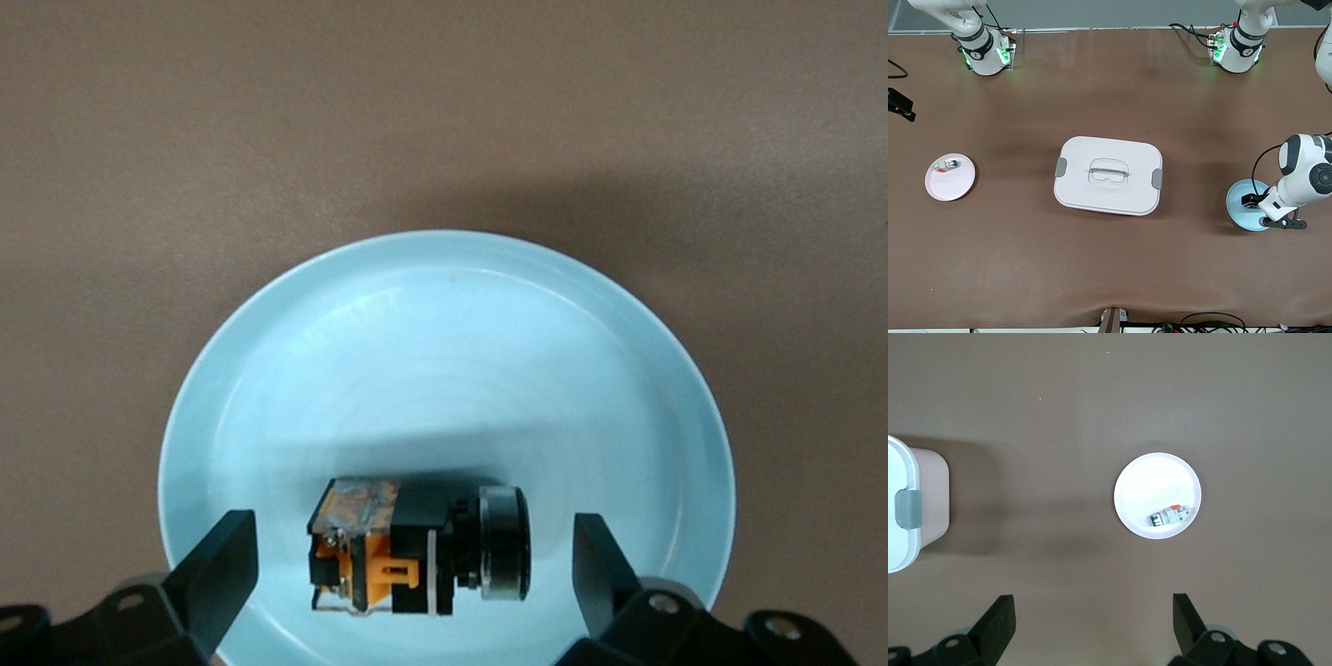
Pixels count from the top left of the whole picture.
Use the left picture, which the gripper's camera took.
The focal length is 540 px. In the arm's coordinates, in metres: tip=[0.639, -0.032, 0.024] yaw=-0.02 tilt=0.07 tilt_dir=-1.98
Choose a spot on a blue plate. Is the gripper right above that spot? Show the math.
Blue plate: at (444, 292)
Where the gripper would land: (414, 542)
Gap right in the image ≈ 0.010 m
Gap up in the image ≈ 0.075 m
Image right, in the arm's axes = (cos(yaw), sin(yaw)) = (cos(-0.02), sin(-0.02)) = (1.000, -0.020)
Image up, in the arm's axes = (-sin(yaw), cos(yaw)) = (0.020, 1.000)
Move = gap right · image right + gap up · image up = 0.010 · (1.000, -0.020) + 0.075 · (0.020, 1.000) = (0.011, 0.075) m
Goal = tip + move = (0.639, -0.032) + (0.011, 0.075) = (0.650, 0.043) m
Distance to move = √(0.011² + 0.075²) = 0.076 m
Lined up (within 0.02 m)? 0.076 ≥ 0.02, so no
